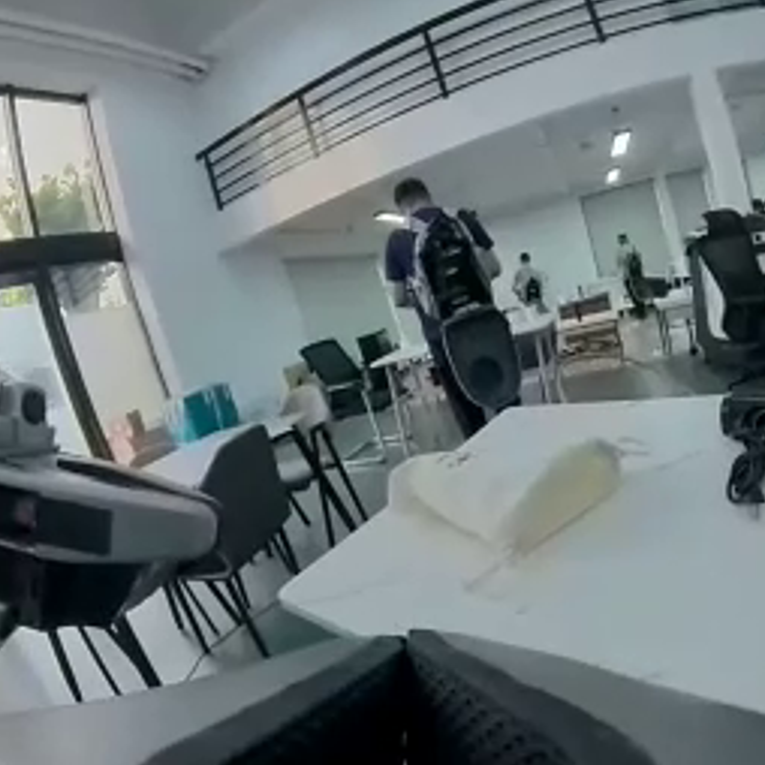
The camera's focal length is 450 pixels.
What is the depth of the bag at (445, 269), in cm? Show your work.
Real span ~ 42.7 cm
Edge pixels: (430, 222), (459, 310)
Span in the image = sqrt((459 - 430)**2 + (310 - 222)**2) = 93 px
Depth = focal length * real span / span in the image = 450 * 42.7 / 93 = 206.6 cm
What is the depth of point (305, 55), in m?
4.252
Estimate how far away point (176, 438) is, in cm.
368.2
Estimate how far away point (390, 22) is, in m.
3.841
